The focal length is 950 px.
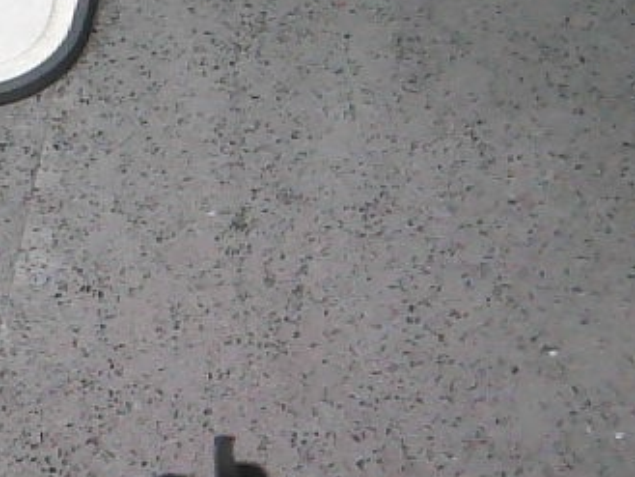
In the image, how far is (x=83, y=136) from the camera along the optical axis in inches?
15.01

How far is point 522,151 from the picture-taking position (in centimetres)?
38.6

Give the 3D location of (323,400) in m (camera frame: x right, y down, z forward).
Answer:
(0.002, 0.057, 0.334)

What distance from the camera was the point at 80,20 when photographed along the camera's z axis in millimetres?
400

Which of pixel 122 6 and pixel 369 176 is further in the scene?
pixel 122 6

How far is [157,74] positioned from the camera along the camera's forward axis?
39.8cm

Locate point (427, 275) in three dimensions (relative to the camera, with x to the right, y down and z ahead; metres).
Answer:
(0.040, 0.014, 0.359)

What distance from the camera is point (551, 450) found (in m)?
0.330

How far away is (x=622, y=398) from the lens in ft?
1.117

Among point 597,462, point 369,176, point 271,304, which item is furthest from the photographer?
point 369,176

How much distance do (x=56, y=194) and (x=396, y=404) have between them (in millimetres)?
154

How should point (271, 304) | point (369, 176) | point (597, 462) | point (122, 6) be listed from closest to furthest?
1. point (597, 462)
2. point (271, 304)
3. point (369, 176)
4. point (122, 6)

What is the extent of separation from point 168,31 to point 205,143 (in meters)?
0.060

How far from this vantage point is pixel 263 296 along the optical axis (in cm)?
35.1

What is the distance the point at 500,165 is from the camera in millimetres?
383

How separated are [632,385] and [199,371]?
0.488ft

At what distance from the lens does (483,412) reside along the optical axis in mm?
335

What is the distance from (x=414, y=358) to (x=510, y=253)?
0.056 meters

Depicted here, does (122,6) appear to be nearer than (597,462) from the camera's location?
No

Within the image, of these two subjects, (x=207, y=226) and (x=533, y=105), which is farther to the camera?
(x=533, y=105)

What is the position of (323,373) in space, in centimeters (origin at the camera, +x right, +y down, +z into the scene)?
(0.2, 4.8, 33.8)

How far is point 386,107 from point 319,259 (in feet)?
0.245

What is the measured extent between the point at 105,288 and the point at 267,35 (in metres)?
0.133
